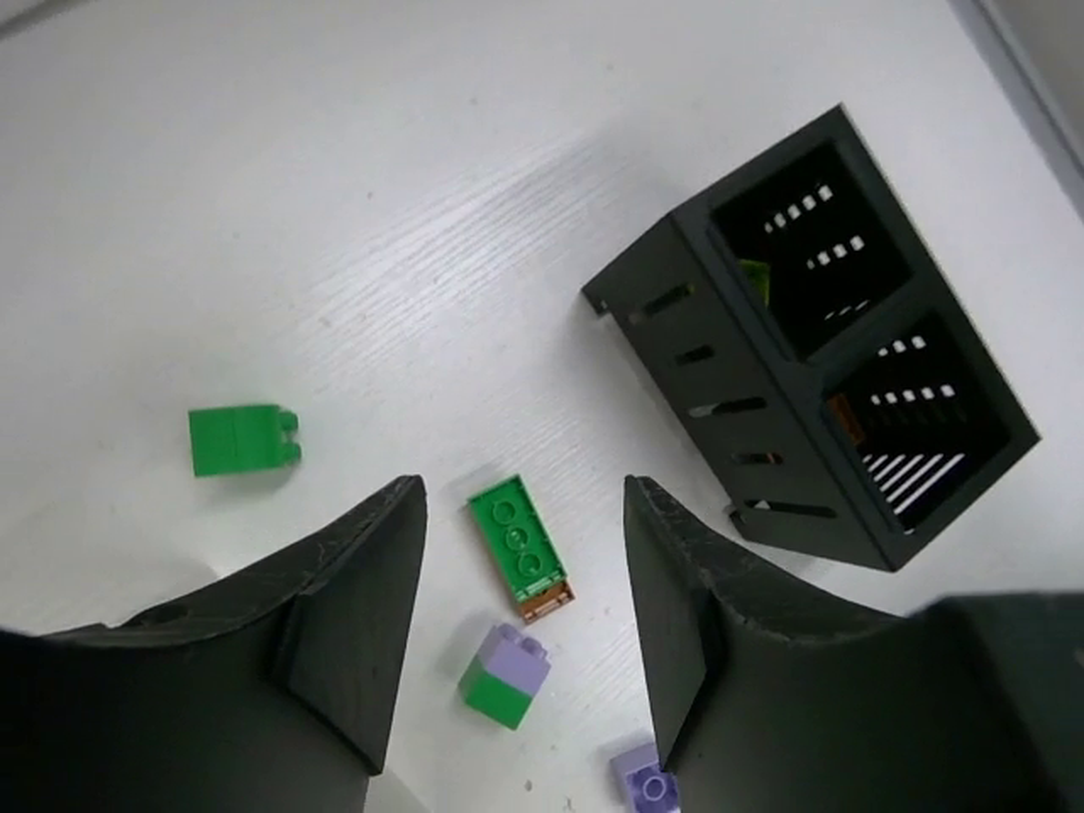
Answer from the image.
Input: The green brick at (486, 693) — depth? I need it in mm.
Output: 344 millimetres
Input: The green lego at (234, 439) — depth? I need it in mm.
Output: 310 millimetres
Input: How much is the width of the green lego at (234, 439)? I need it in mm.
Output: 30 millimetres
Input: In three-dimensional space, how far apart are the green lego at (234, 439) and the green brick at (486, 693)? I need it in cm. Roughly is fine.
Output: 18 centimetres
